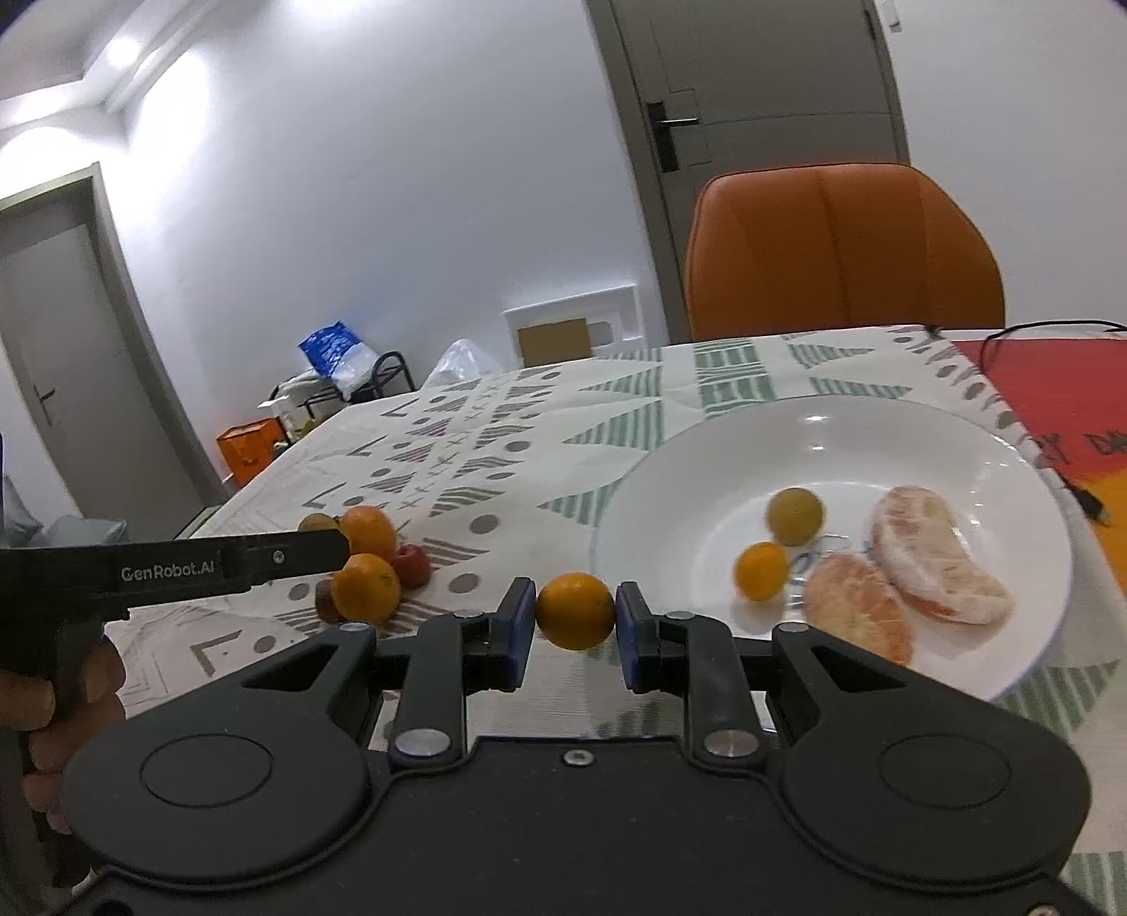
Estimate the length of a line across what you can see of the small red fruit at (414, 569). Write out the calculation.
Real span ≈ 2.8 cm
Edges: (402, 543), (423, 587)
Span in pixels = √((423 − 402)² + (587 − 543)²) = 49 px
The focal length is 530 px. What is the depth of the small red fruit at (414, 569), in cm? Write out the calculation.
Distance from the camera = focal length × real span / span in pixels = 530 × 2.8 / 49 = 30.3 cm
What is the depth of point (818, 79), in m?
1.150
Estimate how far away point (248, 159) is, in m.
1.612
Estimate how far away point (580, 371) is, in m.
0.508
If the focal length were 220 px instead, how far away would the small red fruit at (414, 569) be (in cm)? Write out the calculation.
Distance from the camera = focal length × real span / span in pixels = 220 × 2.8 / 49 = 12.6 cm
